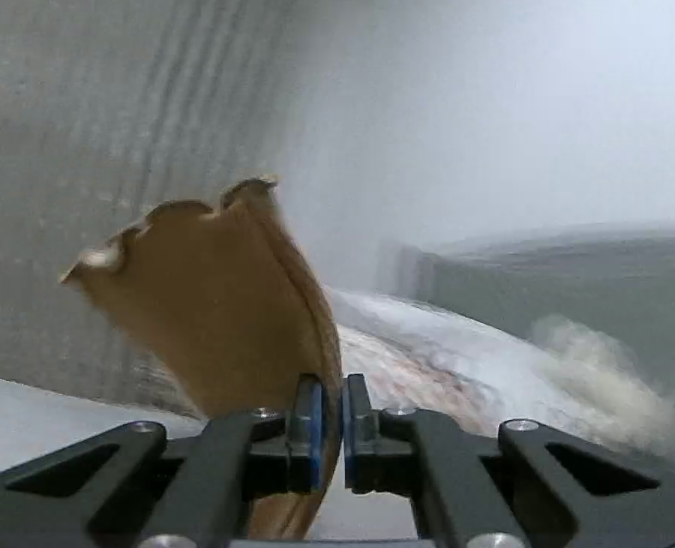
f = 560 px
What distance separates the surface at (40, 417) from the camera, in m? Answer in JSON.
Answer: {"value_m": 1.0}
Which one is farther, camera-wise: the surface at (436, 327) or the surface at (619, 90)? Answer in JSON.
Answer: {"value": "surface at (619, 90)"}
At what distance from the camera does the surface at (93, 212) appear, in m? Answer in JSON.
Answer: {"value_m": 2.1}
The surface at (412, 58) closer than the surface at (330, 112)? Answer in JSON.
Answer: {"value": true}
